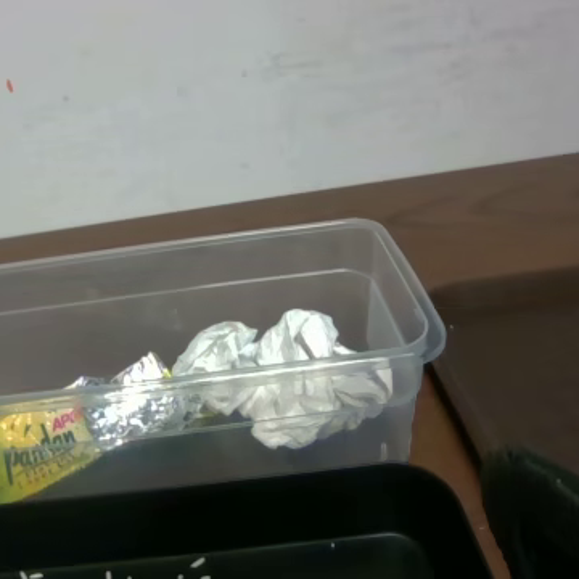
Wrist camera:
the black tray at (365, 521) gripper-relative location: right by 6 cm, down by 14 cm and forward by 10 cm
